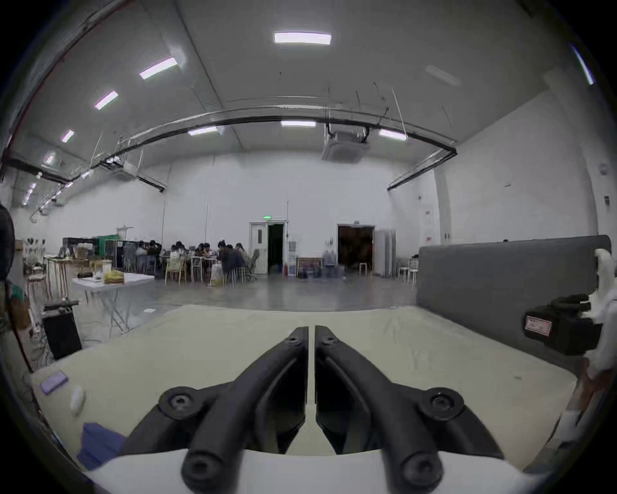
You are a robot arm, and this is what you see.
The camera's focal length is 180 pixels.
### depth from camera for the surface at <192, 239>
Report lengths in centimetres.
682.5 cm

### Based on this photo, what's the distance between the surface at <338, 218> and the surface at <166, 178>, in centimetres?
840.1 cm

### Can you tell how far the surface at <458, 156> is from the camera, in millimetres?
5403 mm

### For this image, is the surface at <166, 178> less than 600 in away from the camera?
yes

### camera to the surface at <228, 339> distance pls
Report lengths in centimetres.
82.1 cm

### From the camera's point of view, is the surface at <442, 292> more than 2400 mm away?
no

